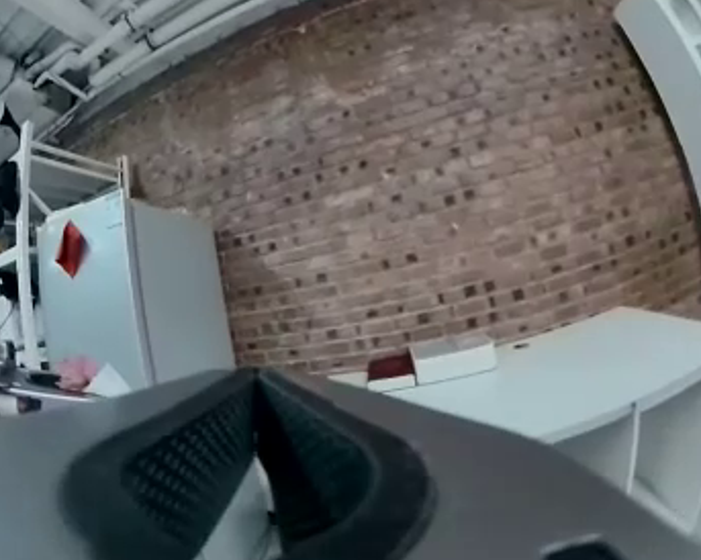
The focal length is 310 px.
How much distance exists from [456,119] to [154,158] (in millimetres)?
1507

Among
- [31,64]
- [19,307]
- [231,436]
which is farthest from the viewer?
[31,64]

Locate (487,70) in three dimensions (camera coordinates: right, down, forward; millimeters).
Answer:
(632, -840, 1124)

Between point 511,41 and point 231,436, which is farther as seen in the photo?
point 511,41

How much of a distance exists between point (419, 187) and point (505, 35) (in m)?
0.825

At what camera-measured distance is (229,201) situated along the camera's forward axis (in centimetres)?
129.1

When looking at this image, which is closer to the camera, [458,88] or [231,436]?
[231,436]

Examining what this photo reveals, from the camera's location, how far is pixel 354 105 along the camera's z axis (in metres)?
1.199

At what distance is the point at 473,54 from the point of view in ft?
3.684

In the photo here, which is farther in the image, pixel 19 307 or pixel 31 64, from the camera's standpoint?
pixel 31 64

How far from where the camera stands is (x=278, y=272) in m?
1.284

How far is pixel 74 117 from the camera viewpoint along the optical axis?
1405mm

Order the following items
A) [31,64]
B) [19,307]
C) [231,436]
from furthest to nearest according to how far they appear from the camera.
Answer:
1. [31,64]
2. [19,307]
3. [231,436]

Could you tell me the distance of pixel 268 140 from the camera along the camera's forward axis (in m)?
1.251

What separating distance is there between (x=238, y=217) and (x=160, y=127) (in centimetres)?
75.4

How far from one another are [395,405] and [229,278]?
1334 mm

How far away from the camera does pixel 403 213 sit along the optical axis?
1.210m

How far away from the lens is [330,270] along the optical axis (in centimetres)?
125.8

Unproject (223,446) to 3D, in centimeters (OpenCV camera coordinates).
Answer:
(-3.8, 5.6, 9.1)

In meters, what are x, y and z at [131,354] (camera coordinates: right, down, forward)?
(-0.589, 0.237, 0.724)

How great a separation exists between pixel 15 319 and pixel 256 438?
4.859ft

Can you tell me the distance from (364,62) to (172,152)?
3.512ft

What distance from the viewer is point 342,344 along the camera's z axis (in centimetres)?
127.1
